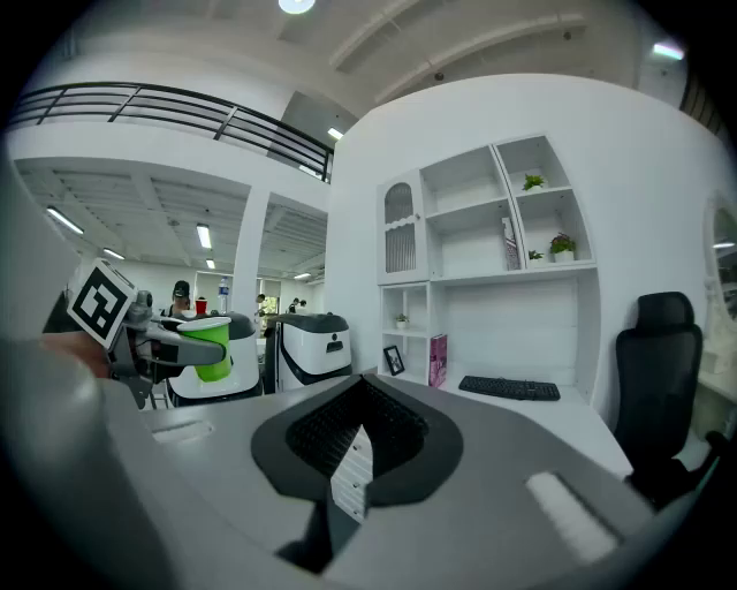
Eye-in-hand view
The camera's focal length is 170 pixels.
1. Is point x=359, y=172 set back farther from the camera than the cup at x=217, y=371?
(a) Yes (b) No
a
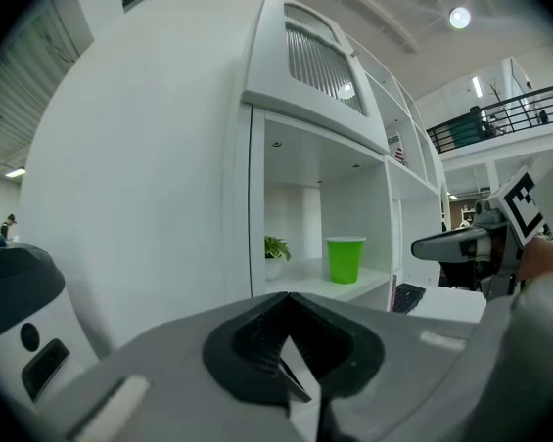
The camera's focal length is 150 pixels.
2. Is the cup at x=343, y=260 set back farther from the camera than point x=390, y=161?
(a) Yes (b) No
b
